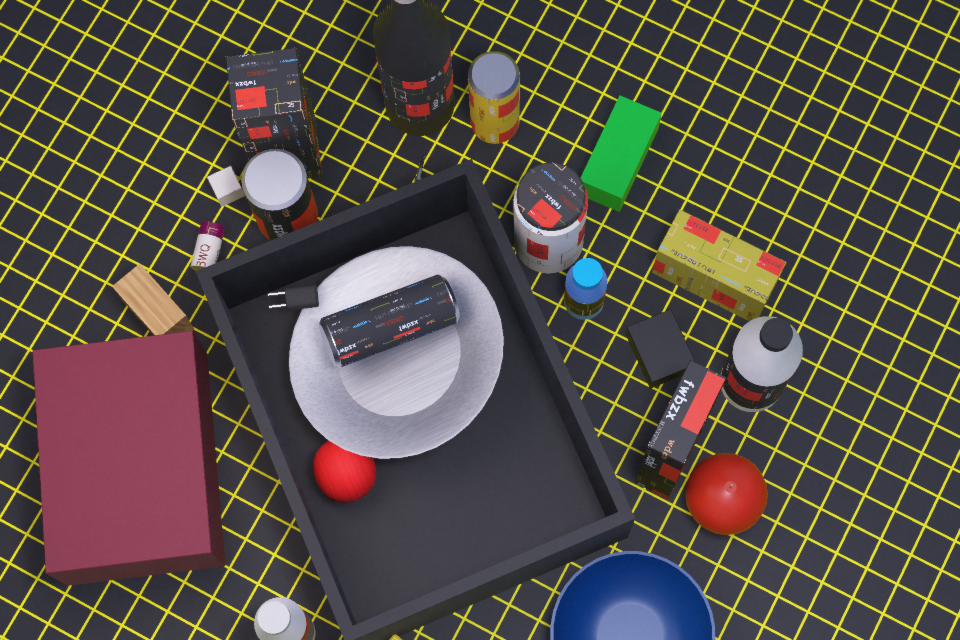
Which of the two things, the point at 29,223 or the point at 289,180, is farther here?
the point at 29,223

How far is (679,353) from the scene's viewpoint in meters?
1.922

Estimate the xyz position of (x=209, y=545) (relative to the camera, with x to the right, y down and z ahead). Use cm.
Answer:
(-26.3, 21.9, 181.1)

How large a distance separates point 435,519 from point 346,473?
114 mm

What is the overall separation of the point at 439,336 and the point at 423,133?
25.0 centimetres

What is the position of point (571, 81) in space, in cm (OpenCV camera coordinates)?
(10.0, -26.1, 203.5)

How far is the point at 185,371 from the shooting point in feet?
6.095

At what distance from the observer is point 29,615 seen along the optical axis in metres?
1.890

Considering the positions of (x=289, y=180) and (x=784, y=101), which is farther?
(x=784, y=101)

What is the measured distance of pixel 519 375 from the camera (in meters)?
1.945

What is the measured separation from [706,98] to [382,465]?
21.01 inches

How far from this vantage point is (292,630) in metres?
1.764

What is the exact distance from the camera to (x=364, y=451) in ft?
6.095

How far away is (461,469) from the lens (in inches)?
75.56

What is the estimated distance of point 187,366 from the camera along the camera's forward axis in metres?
1.859

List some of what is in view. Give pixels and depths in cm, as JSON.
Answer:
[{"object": "bottle", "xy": [283, 621], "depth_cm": 174.0}, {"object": "box", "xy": [717, 266], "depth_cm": 189.3}]

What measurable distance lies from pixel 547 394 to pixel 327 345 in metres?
0.244
